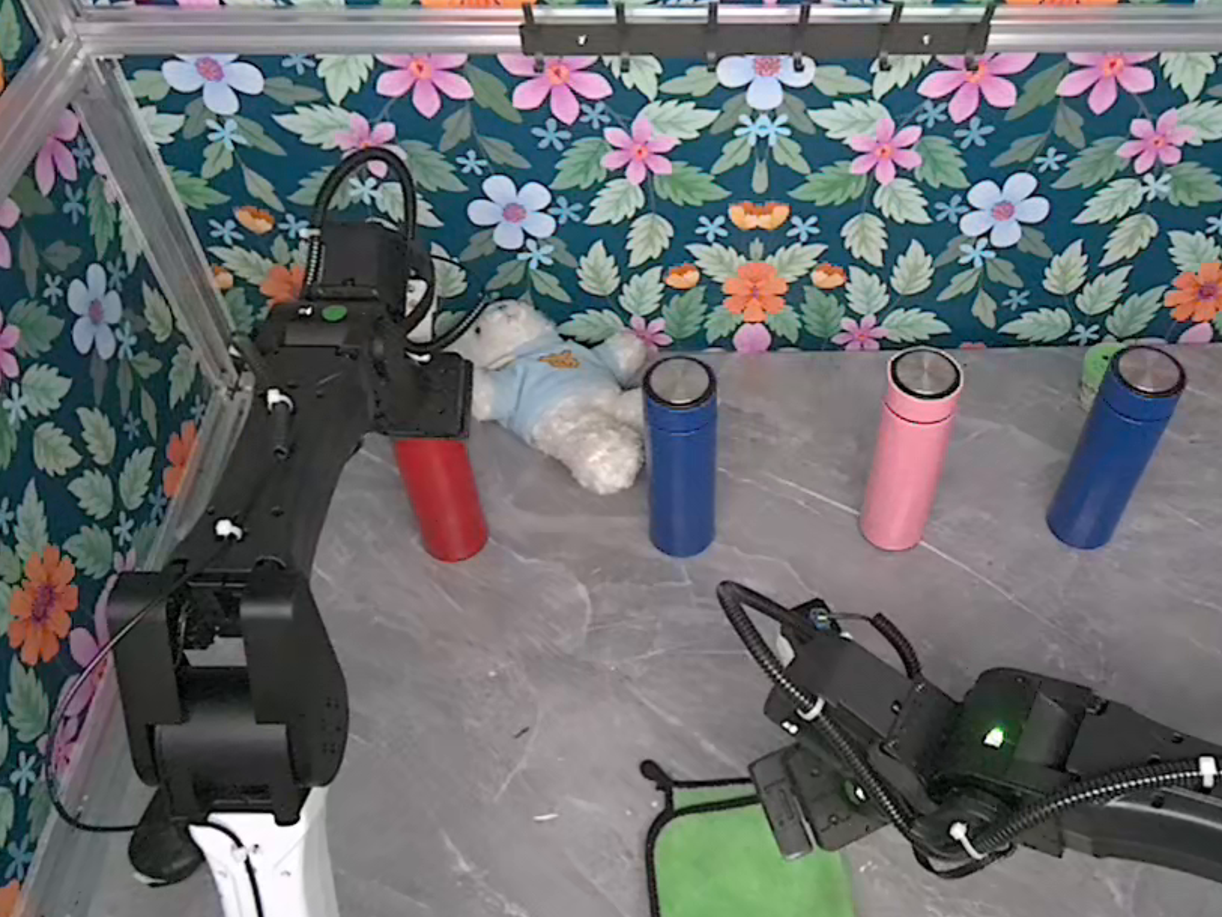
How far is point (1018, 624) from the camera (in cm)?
102.7
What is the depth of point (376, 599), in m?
1.034
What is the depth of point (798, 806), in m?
0.684
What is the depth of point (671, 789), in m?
0.908
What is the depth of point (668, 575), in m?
1.049
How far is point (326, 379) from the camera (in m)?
0.648
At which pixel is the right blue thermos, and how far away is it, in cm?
(1117, 444), 96.7 cm
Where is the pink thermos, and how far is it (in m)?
(908, 448), 0.965 m
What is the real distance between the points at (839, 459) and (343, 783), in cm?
56.4
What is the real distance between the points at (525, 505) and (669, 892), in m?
0.411
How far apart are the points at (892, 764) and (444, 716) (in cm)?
50.6
